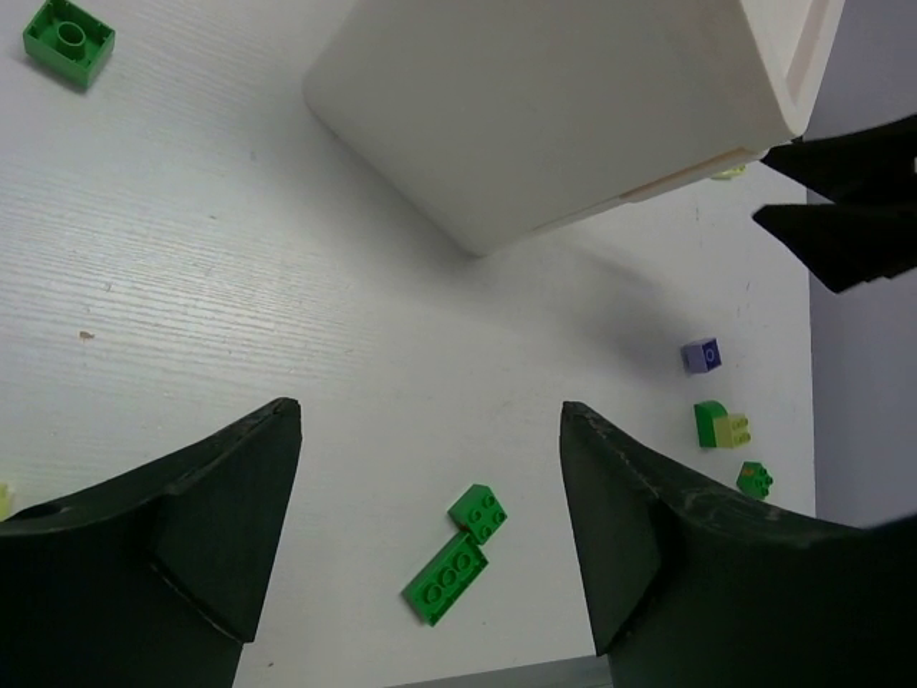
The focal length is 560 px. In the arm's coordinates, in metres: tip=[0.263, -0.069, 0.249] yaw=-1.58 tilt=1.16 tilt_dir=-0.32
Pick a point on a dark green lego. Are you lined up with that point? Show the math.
Dark green lego: pixel (479, 515)
Going straight down, the gripper lands at: (212, 432)
Offset right in the image ≈ 0.190 m
Offset up in the image ≈ -0.058 m
Image right, in the arm's axes = (cos(yaw), sin(yaw)) = (cos(-1.58), sin(-1.58)) = (-0.009, -1.000)
Image up, in the arm's axes = (-sin(yaw), cos(yaw)) = (1.000, -0.009)
Move = offset right · image right + offset up · image up = 0.190 · (-0.009, -1.000) + (-0.058) · (1.000, -0.009) = (-0.060, -0.189) m
Target = tip + move = (0.263, -0.069) + (-0.060, -0.189) = (0.203, -0.258) m
Distance to move = √((-0.060)² + (-0.189)²) = 0.198 m
Lined up (within 0.02 m)? 0.198 ≥ 0.02, so no
